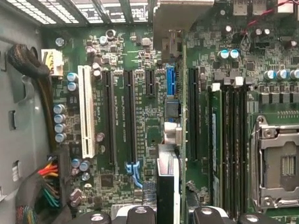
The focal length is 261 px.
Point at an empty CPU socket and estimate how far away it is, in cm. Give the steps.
Pixel: (286, 159)
Opposite edges: (287, 124), (288, 207)
Size in the image = √((288 - 287)² + (207 - 124)²) = 83 px
True size ≈ 8.4 cm
Depth = focal length · true size / size in the image = 261 · 8.4 / 83 = 26.4 cm
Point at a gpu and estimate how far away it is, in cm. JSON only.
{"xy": [169, 180], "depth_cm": 12.4}
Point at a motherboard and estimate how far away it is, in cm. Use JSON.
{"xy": [262, 54], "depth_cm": 25.3}
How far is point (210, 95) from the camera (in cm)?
24.9
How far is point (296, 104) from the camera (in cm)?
25.8
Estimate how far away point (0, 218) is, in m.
0.171
